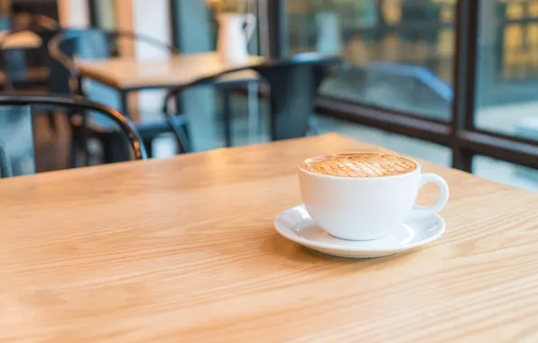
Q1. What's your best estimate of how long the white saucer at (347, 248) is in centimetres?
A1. 15.0 centimeters

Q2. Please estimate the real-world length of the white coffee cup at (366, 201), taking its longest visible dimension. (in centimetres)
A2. 12.8 centimeters

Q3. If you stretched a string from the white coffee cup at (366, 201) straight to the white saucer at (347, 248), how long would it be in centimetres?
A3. 4.5 centimeters

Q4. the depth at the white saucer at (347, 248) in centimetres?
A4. 94.6 centimeters

